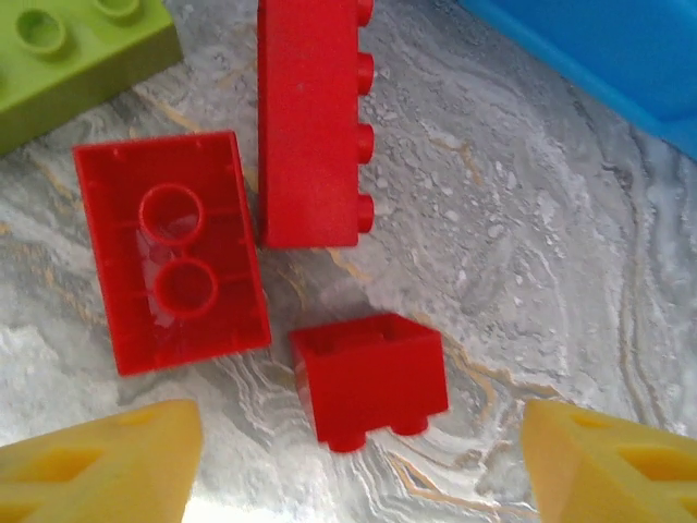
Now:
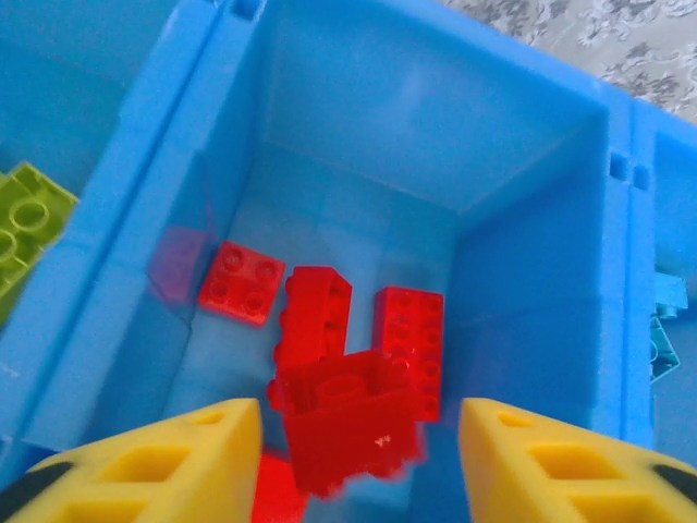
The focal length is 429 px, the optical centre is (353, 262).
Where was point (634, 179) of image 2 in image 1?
out of view
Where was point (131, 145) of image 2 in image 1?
out of view
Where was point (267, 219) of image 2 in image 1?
out of view
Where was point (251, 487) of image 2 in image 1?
on the gripper
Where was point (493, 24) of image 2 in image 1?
out of view
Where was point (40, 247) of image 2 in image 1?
out of view
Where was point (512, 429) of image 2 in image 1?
on the gripper
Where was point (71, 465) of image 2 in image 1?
on the gripper
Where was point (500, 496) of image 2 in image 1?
on the gripper
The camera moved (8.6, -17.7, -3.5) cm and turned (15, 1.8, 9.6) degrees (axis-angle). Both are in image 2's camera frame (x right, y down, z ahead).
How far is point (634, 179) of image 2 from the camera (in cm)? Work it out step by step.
Same point in image 1: out of view, so can't triangulate
Estimated depth ≈ 16.1 cm
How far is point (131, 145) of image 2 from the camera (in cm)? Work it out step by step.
Same point in image 1: out of view, so can't triangulate
Estimated depth ≈ 10.9 cm
